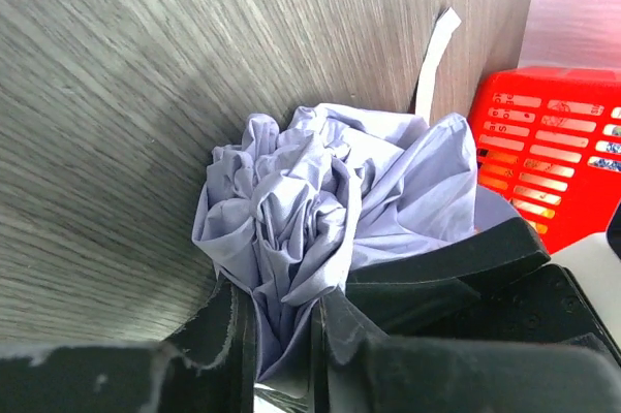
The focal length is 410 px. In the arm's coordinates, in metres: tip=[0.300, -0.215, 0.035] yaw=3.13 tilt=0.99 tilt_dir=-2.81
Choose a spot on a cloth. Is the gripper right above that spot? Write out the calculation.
Cloth: at (350, 189)
Going straight down, the gripper lands at: (229, 252)
Offset right in the picture ≈ 0.014 m
Offset up in the picture ≈ 0.035 m
Picture right, in the arm's axes = (cos(yaw), sin(yaw)) = (cos(3.13), sin(3.13)) = (-1.000, 0.012)
Picture up, in the arm's axes = (-sin(yaw), cos(yaw)) = (-0.012, -1.000)
Move = offset right × picture right + offset up × picture up = 0.014 × (-1.000, 0.012) + 0.035 × (-0.012, -1.000) = (-0.014, -0.035) m
Goal = tip + move = (0.300, -0.215) + (-0.014, -0.035) = (0.286, -0.250) m
Distance to move = √((-0.014)² + (-0.035)²) = 0.038 m
Lined up (within 0.02 m)? 0.038 ≥ 0.02, so no
